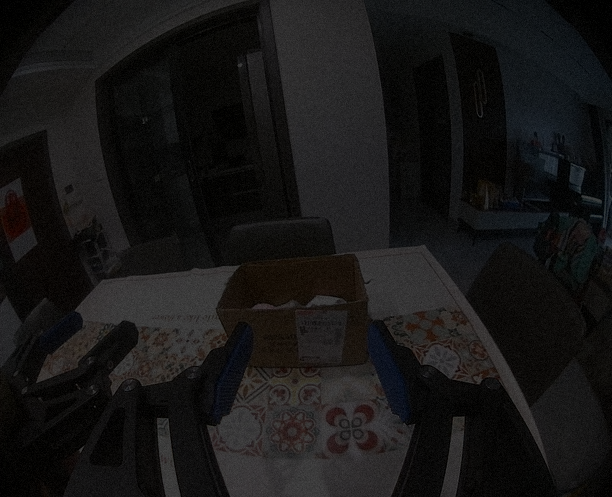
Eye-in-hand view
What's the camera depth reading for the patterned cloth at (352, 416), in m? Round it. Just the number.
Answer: 0.3
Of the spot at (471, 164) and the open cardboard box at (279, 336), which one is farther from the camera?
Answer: spot at (471, 164)
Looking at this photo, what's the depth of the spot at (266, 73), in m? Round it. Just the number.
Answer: 1.1
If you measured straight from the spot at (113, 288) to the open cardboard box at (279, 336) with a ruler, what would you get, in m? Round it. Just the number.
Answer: 0.9
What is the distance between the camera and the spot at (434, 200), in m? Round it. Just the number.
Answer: 2.8
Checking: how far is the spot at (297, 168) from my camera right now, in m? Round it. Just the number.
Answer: 1.4
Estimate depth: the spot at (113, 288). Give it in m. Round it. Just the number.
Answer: 0.7
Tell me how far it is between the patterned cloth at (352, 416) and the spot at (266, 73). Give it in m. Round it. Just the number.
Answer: 1.6
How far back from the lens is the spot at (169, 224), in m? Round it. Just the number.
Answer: 1.7
